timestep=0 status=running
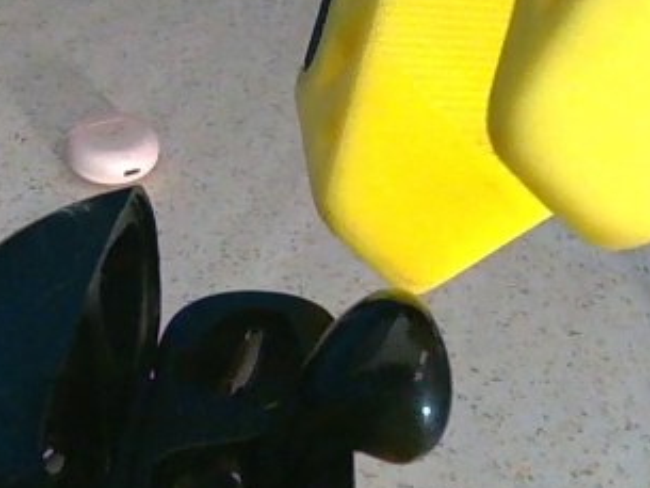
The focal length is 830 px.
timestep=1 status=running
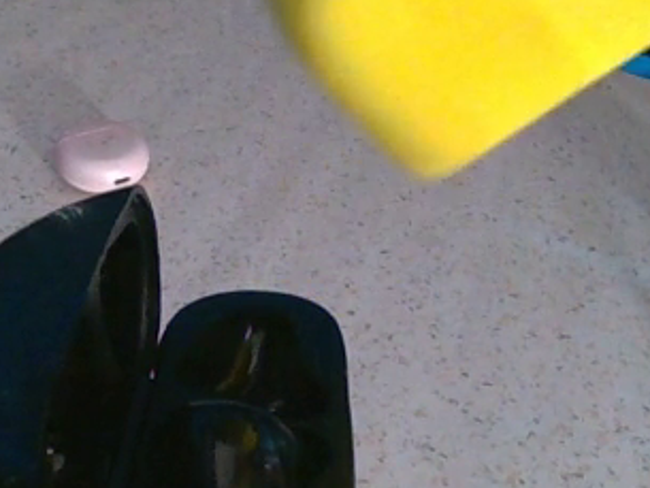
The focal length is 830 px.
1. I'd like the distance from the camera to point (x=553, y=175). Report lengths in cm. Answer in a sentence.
Measured from the camera, point (x=553, y=175) is 50.8cm away.
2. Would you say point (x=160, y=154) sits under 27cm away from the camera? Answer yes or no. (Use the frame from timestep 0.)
no
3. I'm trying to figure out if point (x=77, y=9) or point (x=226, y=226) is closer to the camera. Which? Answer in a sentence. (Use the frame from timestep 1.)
In the comparison between point (x=77, y=9) and point (x=226, y=226), the closer to the camera is point (x=226, y=226).
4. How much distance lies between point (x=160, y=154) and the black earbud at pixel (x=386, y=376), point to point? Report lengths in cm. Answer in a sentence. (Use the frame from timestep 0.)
The black earbud at pixel (x=386, y=376) lies at a distance from point (x=160, y=154) of about 39.7cm.
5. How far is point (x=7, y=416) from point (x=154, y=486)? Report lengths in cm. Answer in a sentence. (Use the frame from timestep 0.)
The Euclidean distance from point (x=7, y=416) to point (x=154, y=486) measures 1.7cm.
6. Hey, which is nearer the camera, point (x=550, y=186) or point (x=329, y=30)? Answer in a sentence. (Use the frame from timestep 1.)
The nearer to the camera, of point (x=550, y=186) and point (x=329, y=30), is point (x=329, y=30).
